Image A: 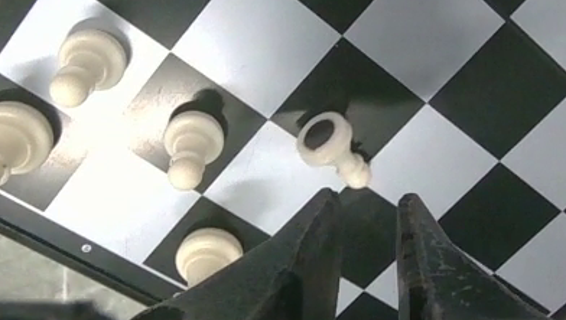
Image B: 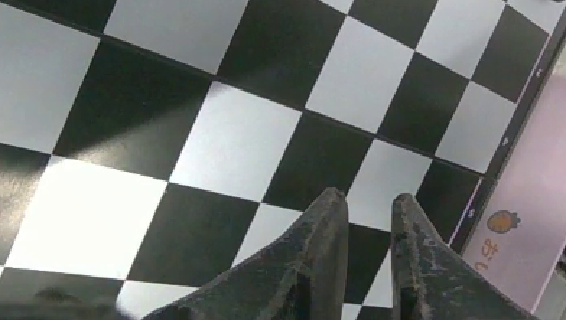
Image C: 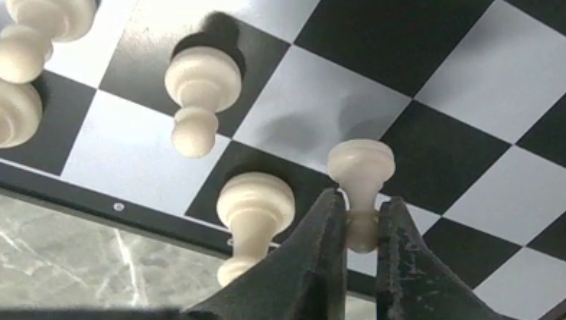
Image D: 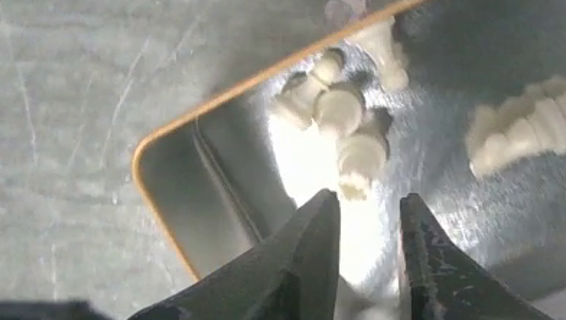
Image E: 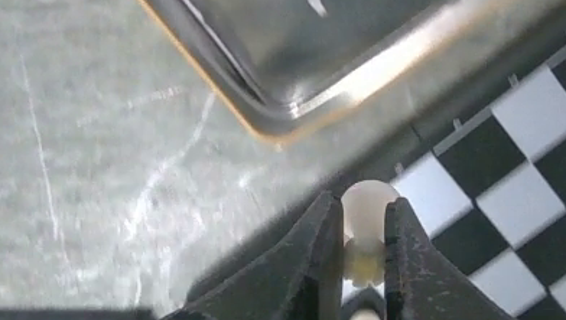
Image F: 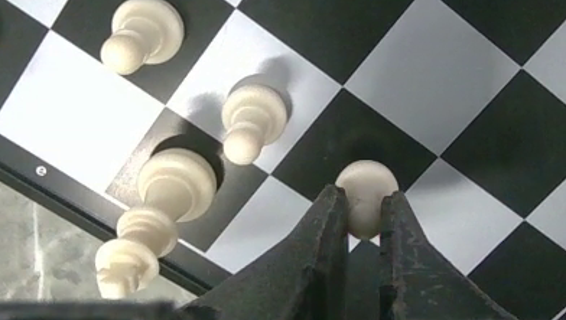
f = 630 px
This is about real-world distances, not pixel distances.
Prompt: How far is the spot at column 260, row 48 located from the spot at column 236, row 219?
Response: The distance is about 0.049 m.

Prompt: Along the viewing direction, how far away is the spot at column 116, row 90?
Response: 0.162 m from the camera.

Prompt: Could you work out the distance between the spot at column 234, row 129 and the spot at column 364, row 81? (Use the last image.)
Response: Just about 0.034 m.

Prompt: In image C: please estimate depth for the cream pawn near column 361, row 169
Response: It's about 0.143 m away.

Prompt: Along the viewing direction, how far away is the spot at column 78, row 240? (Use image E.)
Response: I'd estimate 0.325 m.

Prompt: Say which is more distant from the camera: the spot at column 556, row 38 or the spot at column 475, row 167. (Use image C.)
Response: Looks like the spot at column 475, row 167.

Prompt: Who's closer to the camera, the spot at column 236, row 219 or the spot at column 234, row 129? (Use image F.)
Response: Should be the spot at column 234, row 129.

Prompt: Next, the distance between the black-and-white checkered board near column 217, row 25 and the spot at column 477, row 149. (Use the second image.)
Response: Around 0.121 m, point to point.

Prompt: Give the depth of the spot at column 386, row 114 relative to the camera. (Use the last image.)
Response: Looks like 0.156 m.

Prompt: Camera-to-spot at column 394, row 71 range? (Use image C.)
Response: Around 0.138 m.

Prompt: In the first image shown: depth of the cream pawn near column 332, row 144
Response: I'd estimate 0.174 m.

